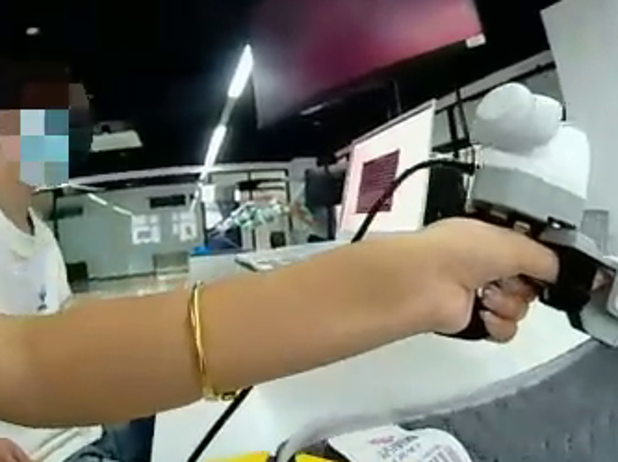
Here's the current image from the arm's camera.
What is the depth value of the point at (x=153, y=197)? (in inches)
roughly 205.5 inches
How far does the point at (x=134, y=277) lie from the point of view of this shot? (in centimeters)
roughly 503.6 centimeters
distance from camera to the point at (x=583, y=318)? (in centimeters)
roughly 17.5 centimeters
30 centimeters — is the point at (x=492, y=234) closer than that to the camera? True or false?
true
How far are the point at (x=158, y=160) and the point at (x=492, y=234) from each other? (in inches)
roughly 227.3 inches
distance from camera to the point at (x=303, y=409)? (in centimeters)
roughly 34.5 centimeters
